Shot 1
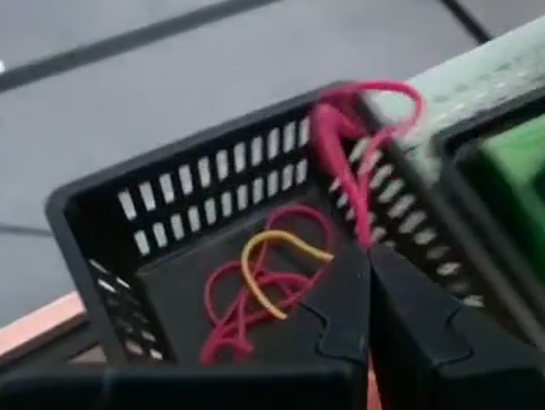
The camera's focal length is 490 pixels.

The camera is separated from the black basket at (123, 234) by 174 millimeters.
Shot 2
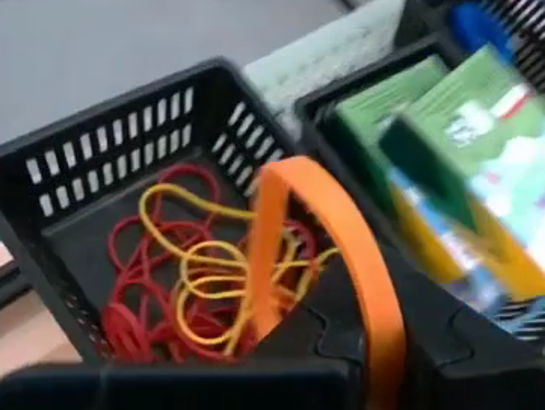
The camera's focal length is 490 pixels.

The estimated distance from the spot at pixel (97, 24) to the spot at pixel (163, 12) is 201 millimeters.
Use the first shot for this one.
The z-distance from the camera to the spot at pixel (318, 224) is 209 millimeters.
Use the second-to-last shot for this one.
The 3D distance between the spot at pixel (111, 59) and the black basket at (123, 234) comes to 1451 millimeters.
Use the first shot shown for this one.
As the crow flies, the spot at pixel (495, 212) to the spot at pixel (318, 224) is 72 millimeters.
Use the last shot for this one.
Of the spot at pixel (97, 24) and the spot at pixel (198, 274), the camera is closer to the spot at pixel (198, 274).
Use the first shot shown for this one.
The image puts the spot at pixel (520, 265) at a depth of 153 millimeters.
